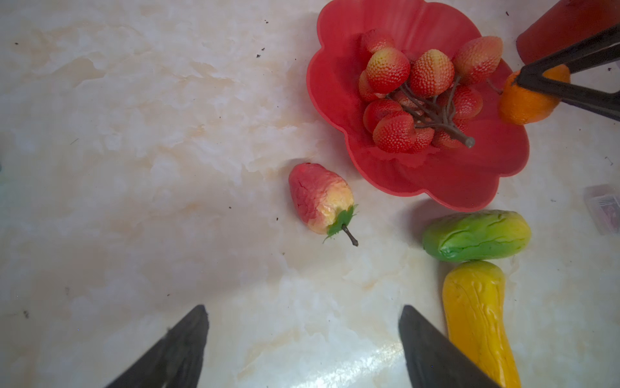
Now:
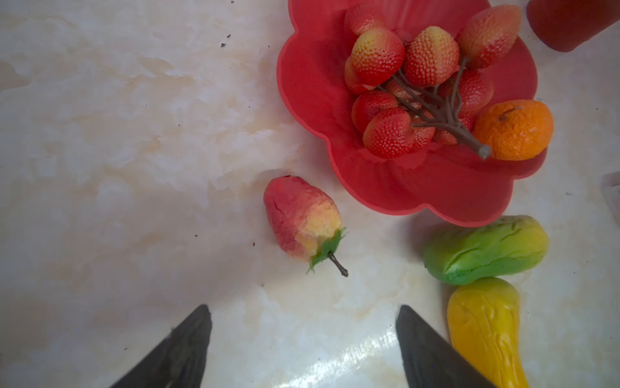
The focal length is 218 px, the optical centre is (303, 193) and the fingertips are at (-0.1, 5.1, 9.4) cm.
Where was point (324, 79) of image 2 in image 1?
[341, 88]
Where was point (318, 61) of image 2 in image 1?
[337, 73]
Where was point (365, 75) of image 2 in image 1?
[377, 85]
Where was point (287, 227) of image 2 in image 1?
[310, 199]
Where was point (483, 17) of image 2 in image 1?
[472, 44]
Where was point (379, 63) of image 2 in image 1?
[389, 75]
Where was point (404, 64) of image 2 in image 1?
[409, 78]
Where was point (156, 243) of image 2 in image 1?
[198, 210]
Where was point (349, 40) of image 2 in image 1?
[364, 58]
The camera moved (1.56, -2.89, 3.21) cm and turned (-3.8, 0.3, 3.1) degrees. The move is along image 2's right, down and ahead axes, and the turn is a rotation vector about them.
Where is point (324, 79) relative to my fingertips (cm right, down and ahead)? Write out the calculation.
In image 1: (341, 88)
Lens distortion: small
Corrected for the turn = (341, 88) rotated by (3.8, -0.3, -3.1) degrees = (335, 68)
Parallax in x = 335 − 324 = 11 px
Pixels from centre = 335 − 303 = 32 px
Depth = (focal length × move right − pixels from centre × move ahead) ÷ parallax = (218 × 1.56 − 32 × 3.21) ÷ 11 = (340.08 − 102.72) ÷ 11 = 237.36 ÷ 11 = 21.6 cm
Right of the camera ≈ 2.1 cm
Down from the camera ≈ -10.5 cm
Offset = (right, down, depth) − fingertips = (2.1, -10.5, 21.6) − (-0.1, 5.1, 9.4) = (2.2, -15.6, 12.2) cm
Between the fingers? no
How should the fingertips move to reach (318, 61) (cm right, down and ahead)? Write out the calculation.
In image 1: (337, 73)
Lens distortion: small
Corrected for the turn = (337, 73) rotated by (3.8, -0.3, -3.1) degrees = (330, 52)
Parallax in x = 330 − 318 = 12 px
Pixels from centre = 330 − 303 = 27 px
Depth = (focal length × move right − pixels from centre × move ahead) ÷ parallax = (218 × 1.56 − 27 × 3.21) ÷ 12 = (340.08 − 86.67) ÷ 12 = 253.41 ÷ 12 = 21.1 cm
Right of the camera ≈ 1.5 cm
Down from the camera ≈ -12.0 cm
Offset = (right, down, depth) − fingertips = (1.5, -12.0, 21.1) − (-0.1, 5.1, 9.4) = (1.6, -17.1, 11.7) cm
Between the fingers? no
